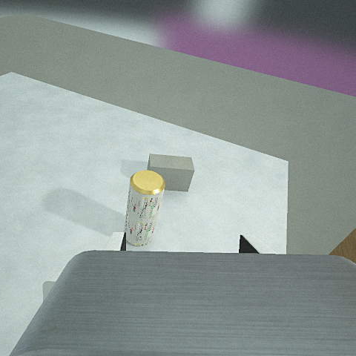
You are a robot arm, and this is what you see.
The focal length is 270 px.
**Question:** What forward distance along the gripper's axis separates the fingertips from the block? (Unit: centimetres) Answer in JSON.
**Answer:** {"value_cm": 39.7}

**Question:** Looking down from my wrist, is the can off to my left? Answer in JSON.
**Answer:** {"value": true}

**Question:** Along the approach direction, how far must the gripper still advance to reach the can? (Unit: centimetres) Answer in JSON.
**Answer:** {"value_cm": 23.9}

